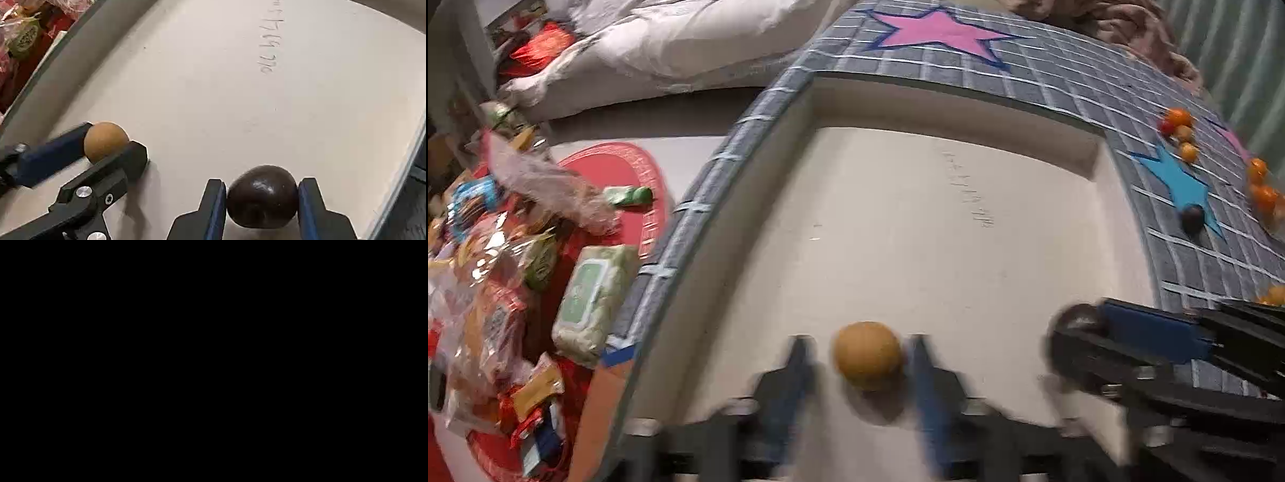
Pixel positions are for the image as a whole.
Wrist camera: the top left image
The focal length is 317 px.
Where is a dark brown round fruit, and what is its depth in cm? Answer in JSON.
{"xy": [263, 204], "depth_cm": 10.9}
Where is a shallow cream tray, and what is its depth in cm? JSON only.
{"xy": [217, 68], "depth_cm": 17.7}
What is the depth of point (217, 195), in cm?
10.6
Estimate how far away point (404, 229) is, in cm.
12.1
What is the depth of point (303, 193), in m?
0.108
